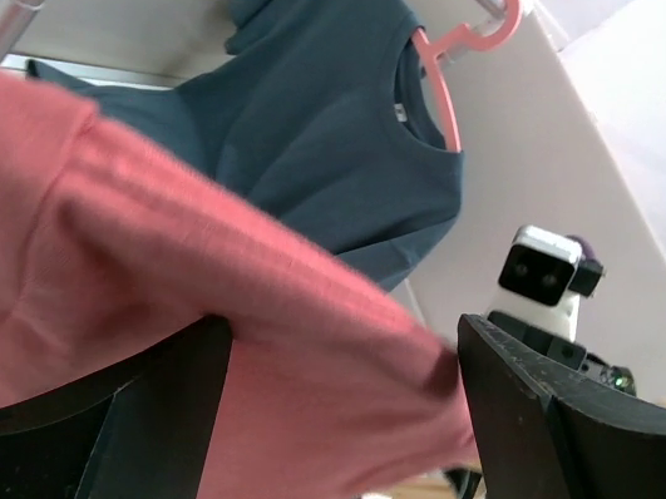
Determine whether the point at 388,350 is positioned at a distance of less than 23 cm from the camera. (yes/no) yes
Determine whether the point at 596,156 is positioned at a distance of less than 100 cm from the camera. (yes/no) yes
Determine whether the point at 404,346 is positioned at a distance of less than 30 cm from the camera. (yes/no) yes
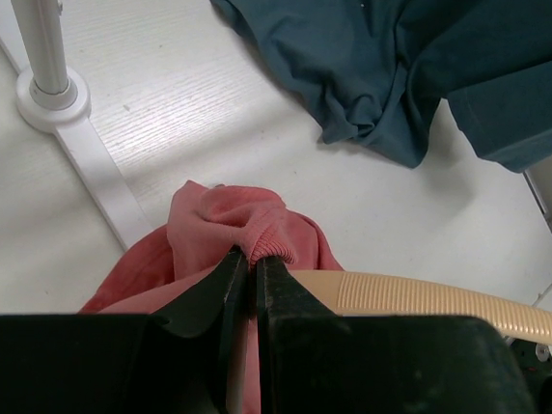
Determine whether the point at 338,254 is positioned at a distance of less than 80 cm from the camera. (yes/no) yes
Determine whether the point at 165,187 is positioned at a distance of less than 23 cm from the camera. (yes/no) no
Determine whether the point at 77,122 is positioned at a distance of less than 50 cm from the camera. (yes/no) yes
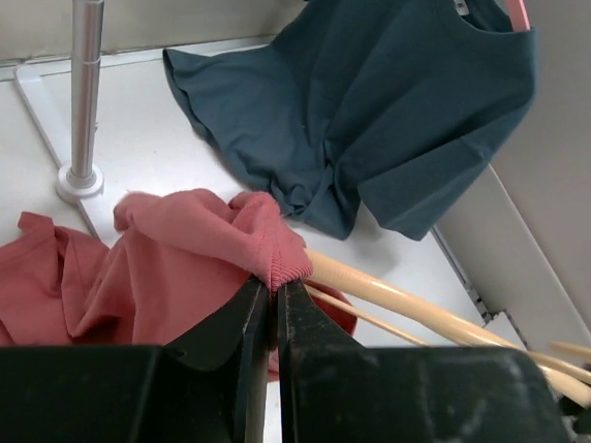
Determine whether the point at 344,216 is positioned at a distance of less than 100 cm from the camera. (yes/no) yes
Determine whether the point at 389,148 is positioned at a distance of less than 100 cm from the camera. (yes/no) yes
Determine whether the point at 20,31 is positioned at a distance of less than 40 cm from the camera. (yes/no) no
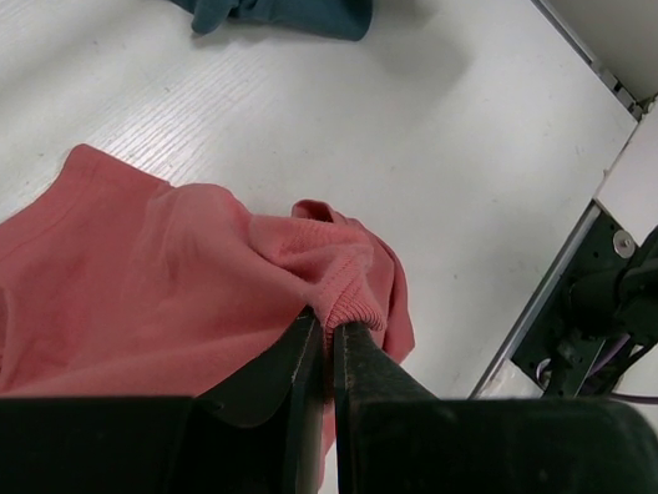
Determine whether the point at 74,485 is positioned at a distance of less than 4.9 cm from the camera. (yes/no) yes
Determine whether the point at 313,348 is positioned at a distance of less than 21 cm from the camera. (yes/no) yes
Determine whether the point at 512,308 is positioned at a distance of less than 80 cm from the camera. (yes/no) yes
